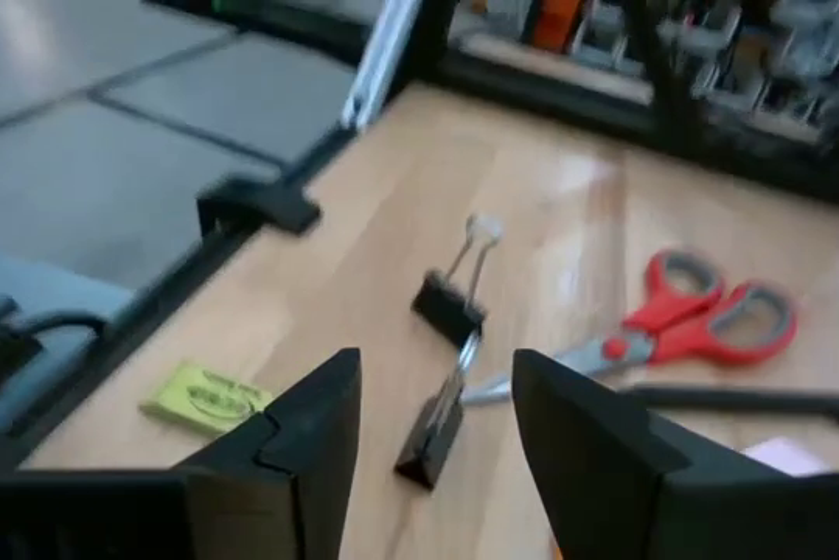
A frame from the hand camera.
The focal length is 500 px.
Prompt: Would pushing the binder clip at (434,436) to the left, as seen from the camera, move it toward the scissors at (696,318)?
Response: no

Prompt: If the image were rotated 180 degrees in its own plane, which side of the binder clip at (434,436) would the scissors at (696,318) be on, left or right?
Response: left

